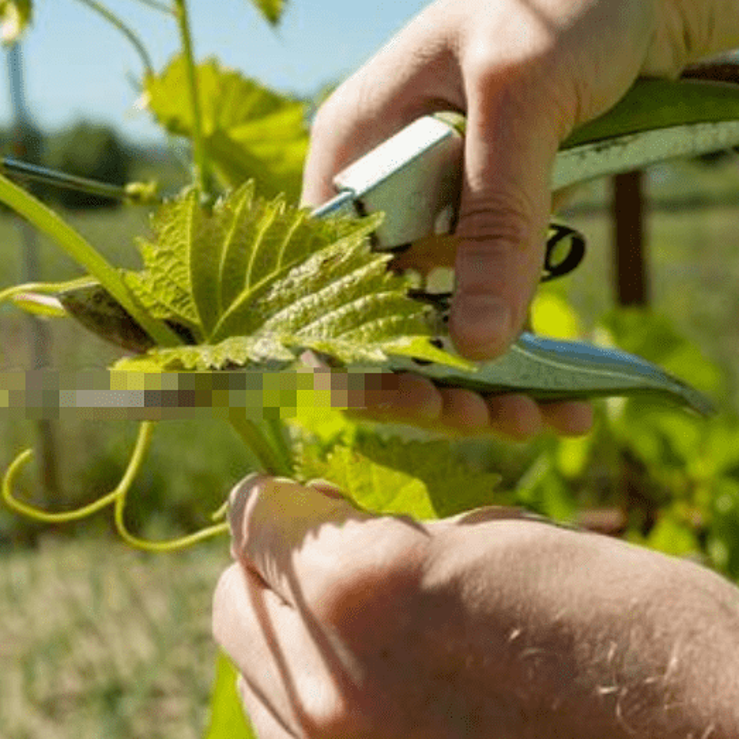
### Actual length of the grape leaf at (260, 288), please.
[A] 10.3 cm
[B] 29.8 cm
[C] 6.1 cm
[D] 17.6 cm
[A]

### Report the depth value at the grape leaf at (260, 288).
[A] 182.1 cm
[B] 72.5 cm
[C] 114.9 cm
[B]

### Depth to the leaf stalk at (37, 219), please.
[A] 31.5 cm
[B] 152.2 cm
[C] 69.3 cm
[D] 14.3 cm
[C]

